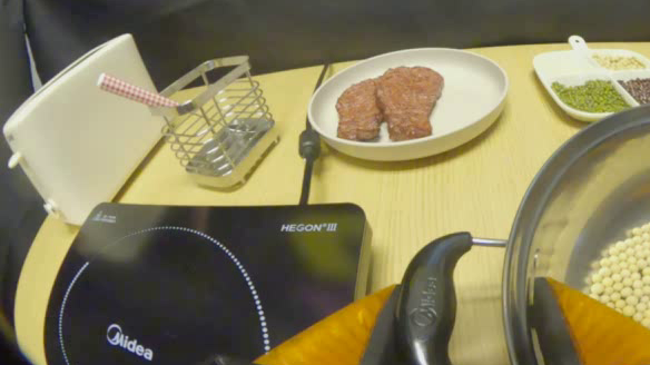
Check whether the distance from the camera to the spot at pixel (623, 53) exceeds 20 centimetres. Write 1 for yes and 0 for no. 1
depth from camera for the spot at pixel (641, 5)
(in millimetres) I'd say 292 millimetres.
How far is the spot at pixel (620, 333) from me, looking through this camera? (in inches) It's about 2.8 inches away.
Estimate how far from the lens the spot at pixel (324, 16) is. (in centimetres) About 47.0 centimetres.
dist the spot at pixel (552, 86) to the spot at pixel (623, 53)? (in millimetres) Somewhere around 152 millimetres.
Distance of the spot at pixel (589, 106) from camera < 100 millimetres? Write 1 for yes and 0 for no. 0
